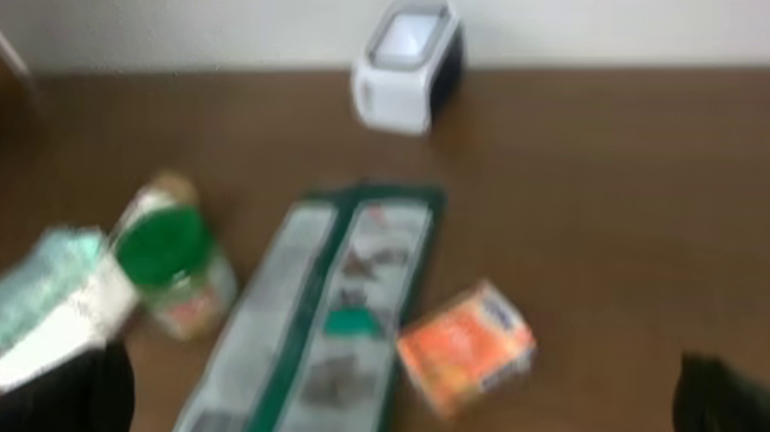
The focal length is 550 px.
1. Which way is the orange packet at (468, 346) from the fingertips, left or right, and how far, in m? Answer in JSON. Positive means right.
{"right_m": 0.05}
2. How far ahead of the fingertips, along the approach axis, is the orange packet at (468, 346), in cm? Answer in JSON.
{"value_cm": 19}
